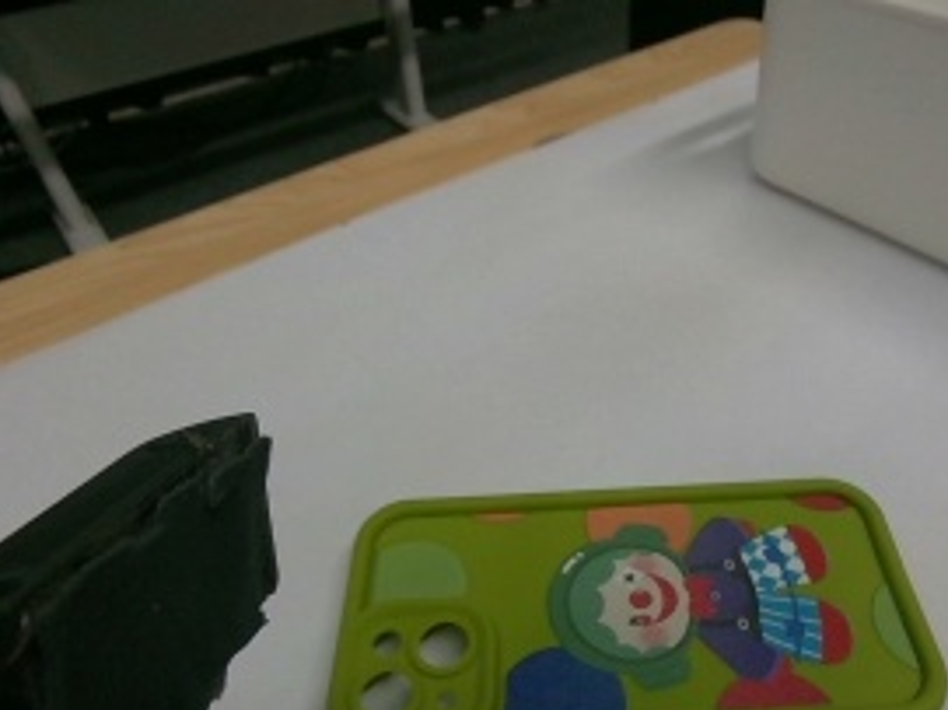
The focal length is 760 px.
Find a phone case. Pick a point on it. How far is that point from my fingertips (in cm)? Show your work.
Where the fingertips would meet: pixel (643, 464), depth ≈ 11.2 cm
Phone case: pixel (606, 624), depth ≈ 19.4 cm
Forward = object depth − fingertip depth = 19.4 − 11.2 = 8.2 cm
Right of the fingertips ≈ -0.1 cm
Down from the fingertips ≈ 4.6 cm
Total distance = √(forward² + right² + down²) = √(8.2² + (-0.1)² + 4.6²) = 9.4 cm
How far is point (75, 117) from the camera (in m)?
1.738
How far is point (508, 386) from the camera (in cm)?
27.1
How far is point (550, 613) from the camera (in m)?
0.196
